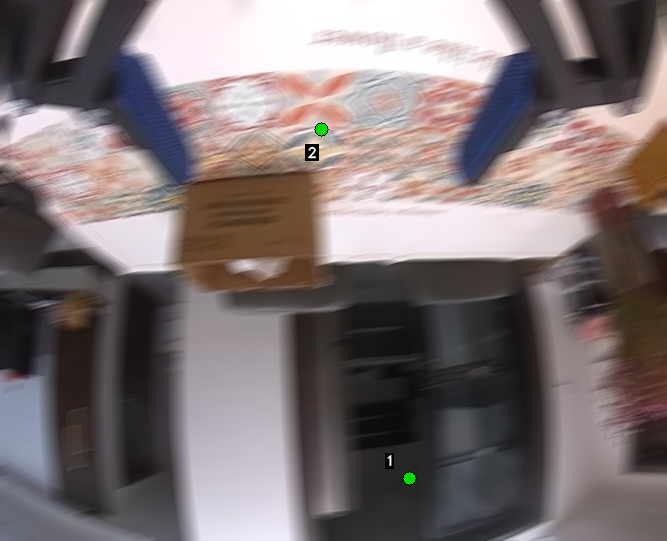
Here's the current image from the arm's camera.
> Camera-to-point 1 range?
Its depth is about 308.8 centimeters.
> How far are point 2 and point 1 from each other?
My estimate is 388.5 centimeters.
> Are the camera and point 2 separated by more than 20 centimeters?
yes
